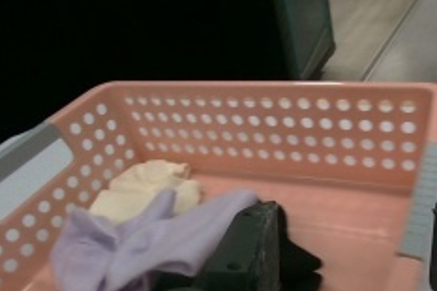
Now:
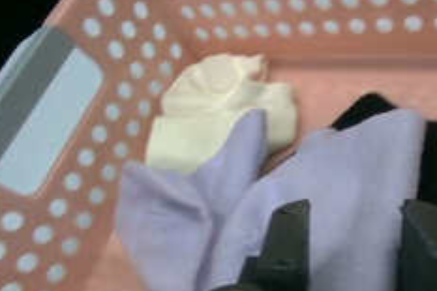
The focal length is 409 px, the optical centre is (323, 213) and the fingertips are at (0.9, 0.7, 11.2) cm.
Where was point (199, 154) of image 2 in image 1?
[125, 216]
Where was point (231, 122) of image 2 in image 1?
[152, 197]
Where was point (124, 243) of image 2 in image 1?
[53, 270]
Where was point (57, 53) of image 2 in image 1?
[47, 139]
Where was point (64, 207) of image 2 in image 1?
[17, 236]
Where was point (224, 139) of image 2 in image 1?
[144, 207]
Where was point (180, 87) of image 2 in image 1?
[126, 176]
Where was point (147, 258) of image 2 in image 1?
[69, 273]
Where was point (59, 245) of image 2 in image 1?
[2, 262]
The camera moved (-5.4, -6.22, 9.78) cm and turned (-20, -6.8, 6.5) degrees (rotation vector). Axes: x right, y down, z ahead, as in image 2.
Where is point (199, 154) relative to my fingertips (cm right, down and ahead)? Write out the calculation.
Match in image 1: (125, 216)
Lens distortion: small
Corrected for the turn = (125, 216) rotated by (20, 6.8, -6.5) degrees = (168, 92)
Shift in y = 92 − 154 = -62 px
Pixels from centre = 92 − 213 = -121 px
Depth = (focal length × move down − pixels from centre × move ahead) / shift = (409 × (-6.22) − (-121) × 9.78) / (-62) = (-2543.98 − (-1183.38)) / (-62) = -1360.6 / (-62) = 21.9 cm
Right of the camera = (x − centre x) × depth / focal length = (199 − 323) × 21.9 / 409 = -6.6 cm
Down from the camera = (y − centre y) × depth / focal length = (154 − 213) × 21.9 / 409 = -3.2 cm
Offset = (right, down, depth) − fingertips = (-6.6, -3.2, 21.9) − (0.9, 0.7, 11.2) = (-7.5, -3.9, 10.7) cm
Would the fingertips close on that exact spot? no
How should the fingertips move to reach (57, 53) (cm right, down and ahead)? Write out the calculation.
Match in image 1: (47, 139)
Lens distortion: small
Corrected for the turn = (47, 139) rotated by (20, 6.8, -6.5) degrees = (71, 20)
Shift in y = 20 − 53 = -33 px
Pixels from centre = 20 − 213 = -193 px
Depth = (focal length × move down − pixels from centre × move ahead) / shift = (409 × (-6.22) − (-193) × 9.78) / (-33) = (-2543.98 − (-1887.54)) / (-33) = -656.44 / (-33) = 19.9 cm
Right of the camera ≈ -13.1 cm
Down from the camera ≈ -7.9 cm
Offset = (right, down, depth) − fingertips = (-13.1, -7.9, 19.9) − (0.9, 0.7, 11.2) = (-14.0, -8.6, 8.7) cm
Would the fingertips close on that exact spot? no
